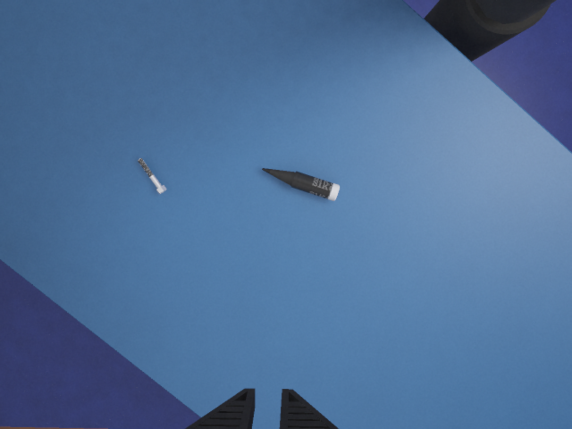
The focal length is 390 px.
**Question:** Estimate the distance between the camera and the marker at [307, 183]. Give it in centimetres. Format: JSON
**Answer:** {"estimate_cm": 42.4}

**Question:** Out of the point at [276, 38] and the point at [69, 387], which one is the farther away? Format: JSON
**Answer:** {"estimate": "point at [69, 387]"}

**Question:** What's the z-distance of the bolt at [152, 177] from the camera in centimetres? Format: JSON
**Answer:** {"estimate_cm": 44.0}

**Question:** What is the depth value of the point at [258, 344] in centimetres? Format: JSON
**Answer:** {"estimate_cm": 47.0}

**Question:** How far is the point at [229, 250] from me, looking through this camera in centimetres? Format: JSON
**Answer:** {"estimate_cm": 45.6}

